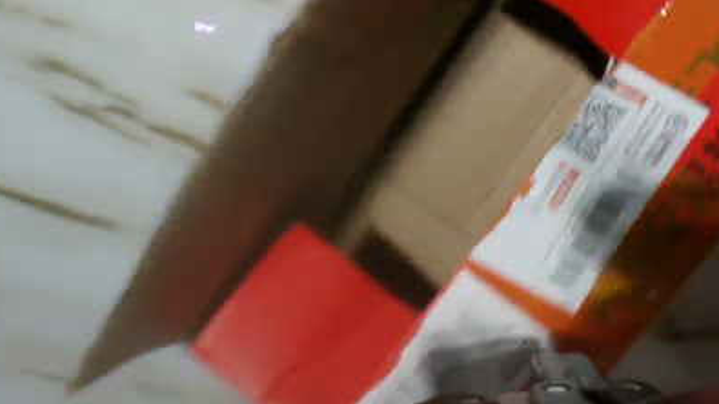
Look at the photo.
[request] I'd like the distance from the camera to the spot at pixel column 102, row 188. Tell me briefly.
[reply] 17.6 inches from the camera.
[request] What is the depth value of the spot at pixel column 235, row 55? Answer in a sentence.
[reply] I'd estimate 16.4 inches.
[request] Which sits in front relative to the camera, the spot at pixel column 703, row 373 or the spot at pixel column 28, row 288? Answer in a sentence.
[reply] The spot at pixel column 703, row 373 is closest.
